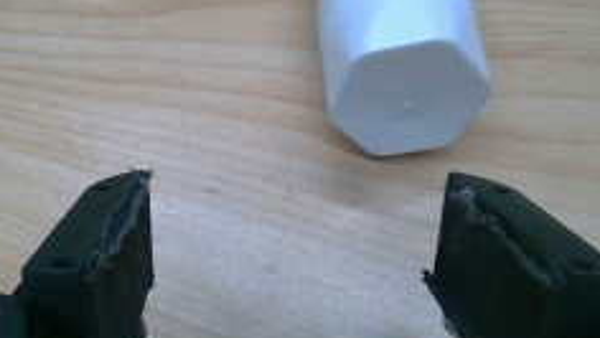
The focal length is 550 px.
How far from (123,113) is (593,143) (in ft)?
0.428

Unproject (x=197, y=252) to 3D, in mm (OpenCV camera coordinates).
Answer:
(-25, 21, 134)

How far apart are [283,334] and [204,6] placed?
11.8cm

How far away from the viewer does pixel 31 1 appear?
19.2 centimetres

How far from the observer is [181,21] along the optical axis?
0.605ft

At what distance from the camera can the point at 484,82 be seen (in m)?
0.126

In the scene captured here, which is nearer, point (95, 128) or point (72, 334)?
point (72, 334)

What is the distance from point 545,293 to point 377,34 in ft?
0.229

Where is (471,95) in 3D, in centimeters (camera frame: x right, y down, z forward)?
(3.8, -1.6, 12.9)

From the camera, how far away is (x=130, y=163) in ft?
0.491

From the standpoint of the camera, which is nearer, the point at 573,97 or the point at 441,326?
the point at 441,326

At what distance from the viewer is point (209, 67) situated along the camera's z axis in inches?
6.74

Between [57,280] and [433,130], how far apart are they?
0.099 m

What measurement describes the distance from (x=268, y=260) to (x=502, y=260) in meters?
0.065

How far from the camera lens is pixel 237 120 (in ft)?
0.520

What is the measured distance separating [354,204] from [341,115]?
24 mm

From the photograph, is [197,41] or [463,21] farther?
[197,41]

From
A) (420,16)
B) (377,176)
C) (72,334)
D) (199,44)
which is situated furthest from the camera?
(199,44)

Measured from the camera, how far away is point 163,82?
0.167 meters

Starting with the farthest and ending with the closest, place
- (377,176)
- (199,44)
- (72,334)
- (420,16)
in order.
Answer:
(199,44)
(377,176)
(420,16)
(72,334)

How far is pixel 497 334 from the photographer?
80 mm

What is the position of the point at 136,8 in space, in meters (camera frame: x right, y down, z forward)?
(-0.057, -0.055, 0.189)

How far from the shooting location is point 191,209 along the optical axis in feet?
0.463
